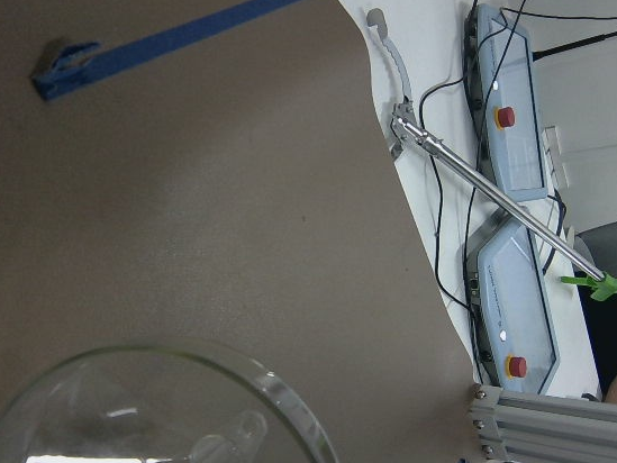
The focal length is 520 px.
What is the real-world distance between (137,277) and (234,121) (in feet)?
0.33

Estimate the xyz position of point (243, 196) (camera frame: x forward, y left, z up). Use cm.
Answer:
(28.7, 3.6, 1.9)

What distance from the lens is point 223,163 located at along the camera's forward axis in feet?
0.92

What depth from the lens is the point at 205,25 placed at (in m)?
0.28

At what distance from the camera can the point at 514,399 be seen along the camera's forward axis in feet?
1.49

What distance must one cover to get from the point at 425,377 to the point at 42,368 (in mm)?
299

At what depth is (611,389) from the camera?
1234mm

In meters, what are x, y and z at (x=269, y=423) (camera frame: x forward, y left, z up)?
(0.281, 0.021, -0.104)

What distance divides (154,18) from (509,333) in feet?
2.23

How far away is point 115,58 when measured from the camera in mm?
236

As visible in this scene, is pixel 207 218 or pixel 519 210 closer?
pixel 207 218

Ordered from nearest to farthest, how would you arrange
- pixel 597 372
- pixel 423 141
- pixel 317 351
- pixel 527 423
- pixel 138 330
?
1. pixel 138 330
2. pixel 317 351
3. pixel 527 423
4. pixel 423 141
5. pixel 597 372

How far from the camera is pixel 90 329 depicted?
0.22 m

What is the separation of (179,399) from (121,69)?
15.4cm

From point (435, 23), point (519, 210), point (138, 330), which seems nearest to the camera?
point (138, 330)

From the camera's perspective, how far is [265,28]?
0.31m

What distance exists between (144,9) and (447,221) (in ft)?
1.75

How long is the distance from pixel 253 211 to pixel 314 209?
2.05 inches

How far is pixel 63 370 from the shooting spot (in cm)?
20.8

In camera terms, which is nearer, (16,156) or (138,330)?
(16,156)

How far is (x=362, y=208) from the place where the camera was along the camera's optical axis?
0.37 m

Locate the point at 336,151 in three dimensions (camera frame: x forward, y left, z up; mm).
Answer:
(353, -19, 54)

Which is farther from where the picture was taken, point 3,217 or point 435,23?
point 435,23
